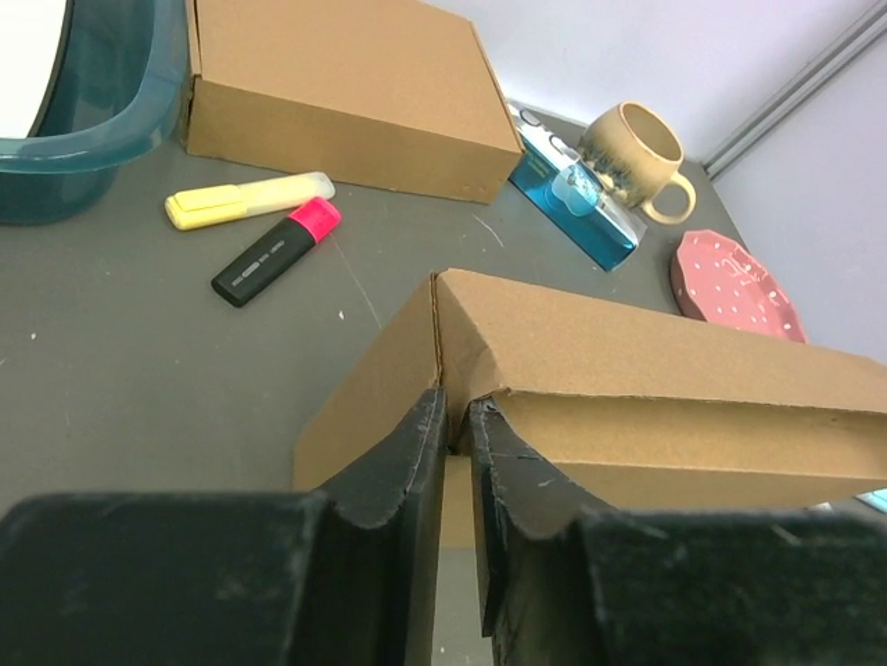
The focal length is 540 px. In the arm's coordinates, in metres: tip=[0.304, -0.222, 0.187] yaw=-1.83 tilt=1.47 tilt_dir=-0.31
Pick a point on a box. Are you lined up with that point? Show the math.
Box: at (374, 93)
Going straight down, the gripper lands at: (453, 403)
Error right in the image ~ -0.008 m
Error up in the image ~ 0.307 m
Image right, in the arm's axes = (cos(yaw), sin(yaw)) = (cos(-1.83), sin(-1.83)) = (-0.256, -0.967)
Image up, in the arm's axes = (-sin(yaw), cos(yaw)) = (0.967, -0.256)
Move = error right * image right + error up * image up = -0.008 * (-0.256, -0.967) + 0.307 * (0.967, -0.256) = (0.299, -0.071) m
Target = tip + move = (0.304, -0.222) + (0.299, -0.071) = (0.603, -0.293) m
Distance to move = sqrt(0.299**2 + (-0.071)**2) = 0.307 m
Lined up (within 0.02 m)? 0.307 >= 0.02, so no
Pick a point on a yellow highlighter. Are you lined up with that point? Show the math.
Yellow highlighter: at (191, 208)
Going straight down, the gripper lands at: (453, 403)
Error right in the image ~ -0.100 m
Error up in the image ~ 0.183 m
Image right, in the arm's axes = (cos(yaw), sin(yaw)) = (cos(-1.83), sin(-1.83)) = (-0.256, -0.967)
Image up, in the arm's axes = (-sin(yaw), cos(yaw)) = (0.967, -0.256)
Move = error right * image right + error up * image up = -0.100 * (-0.256, -0.967) + 0.183 * (0.967, -0.256) = (0.203, 0.050) m
Target = tip + move = (0.304, -0.222) + (0.203, 0.050) = (0.507, -0.172) m
Distance to move = sqrt(0.203**2 + 0.050**2) = 0.209 m
Lined up (within 0.02 m)? 0.209 >= 0.02, so no
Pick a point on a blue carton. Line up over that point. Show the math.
Blue carton: at (552, 176)
Going straight down, the gripper lands at: (453, 403)
Error right in the image ~ 0.183 m
Error up in the image ~ 0.353 m
Image right, in the arm's axes = (cos(yaw), sin(yaw)) = (cos(-1.83), sin(-1.83)) = (-0.256, -0.967)
Image up, in the arm's axes = (-sin(yaw), cos(yaw)) = (0.967, -0.256)
Move = error right * image right + error up * image up = 0.183 * (-0.256, -0.967) + 0.353 * (0.967, -0.256) = (0.295, -0.267) m
Target = tip + move = (0.304, -0.222) + (0.295, -0.267) = (0.599, -0.489) m
Distance to move = sqrt(0.295**2 + (-0.267)**2) = 0.398 m
Lined up already (within 0.02 m)? 0.398 >= 0.02, so no
